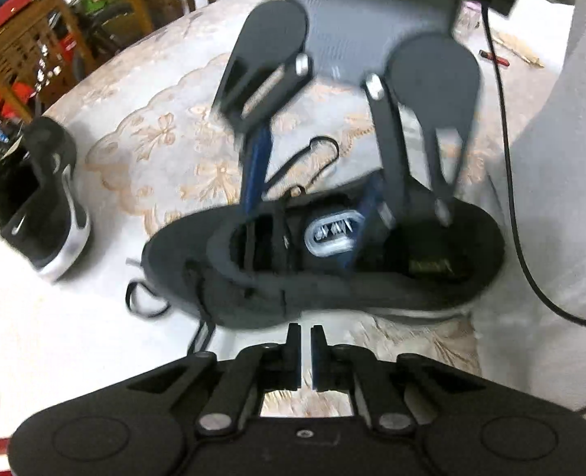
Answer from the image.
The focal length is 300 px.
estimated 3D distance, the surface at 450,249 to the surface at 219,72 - 17 in.
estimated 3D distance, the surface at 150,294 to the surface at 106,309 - 2 in.
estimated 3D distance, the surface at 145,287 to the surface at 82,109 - 15 in.
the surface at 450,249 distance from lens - 8 in.
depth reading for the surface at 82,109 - 16 in.
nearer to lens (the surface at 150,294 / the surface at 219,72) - The surface at 150,294.
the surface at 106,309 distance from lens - 10 in.
